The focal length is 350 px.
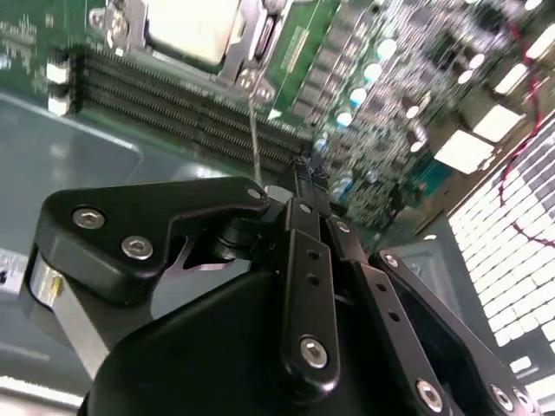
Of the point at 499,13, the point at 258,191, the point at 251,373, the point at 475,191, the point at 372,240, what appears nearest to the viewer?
the point at 251,373

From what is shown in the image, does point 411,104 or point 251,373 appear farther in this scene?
point 411,104

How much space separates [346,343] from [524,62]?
0.155 meters

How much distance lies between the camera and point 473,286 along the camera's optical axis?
15.5 cm

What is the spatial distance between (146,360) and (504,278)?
0.474 ft

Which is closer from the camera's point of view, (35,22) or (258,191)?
(258,191)

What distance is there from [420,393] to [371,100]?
15.8 cm

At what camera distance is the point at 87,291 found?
0.225 feet

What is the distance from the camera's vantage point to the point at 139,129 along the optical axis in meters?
0.214

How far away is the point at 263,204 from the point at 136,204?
41 millimetres

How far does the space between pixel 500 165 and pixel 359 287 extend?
4.78 inches

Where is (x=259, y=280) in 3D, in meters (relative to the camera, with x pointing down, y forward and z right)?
(0.018, 0.084, -0.004)

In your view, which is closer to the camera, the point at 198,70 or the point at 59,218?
the point at 59,218

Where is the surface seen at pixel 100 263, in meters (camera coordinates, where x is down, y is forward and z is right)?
(0.011, 0.065, -0.033)

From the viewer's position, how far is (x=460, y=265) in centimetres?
16.7

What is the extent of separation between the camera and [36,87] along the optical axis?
0.206 meters

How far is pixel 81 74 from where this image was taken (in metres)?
0.190

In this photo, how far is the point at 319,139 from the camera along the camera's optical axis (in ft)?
0.658

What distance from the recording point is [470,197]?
178 mm

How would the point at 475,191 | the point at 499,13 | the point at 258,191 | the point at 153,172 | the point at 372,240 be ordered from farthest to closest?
the point at 372,240 > the point at 153,172 > the point at 475,191 > the point at 499,13 > the point at 258,191

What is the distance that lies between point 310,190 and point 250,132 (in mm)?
83

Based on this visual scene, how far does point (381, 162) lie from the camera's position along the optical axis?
21.3 centimetres

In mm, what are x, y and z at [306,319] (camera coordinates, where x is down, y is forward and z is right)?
(22, 68, 6)
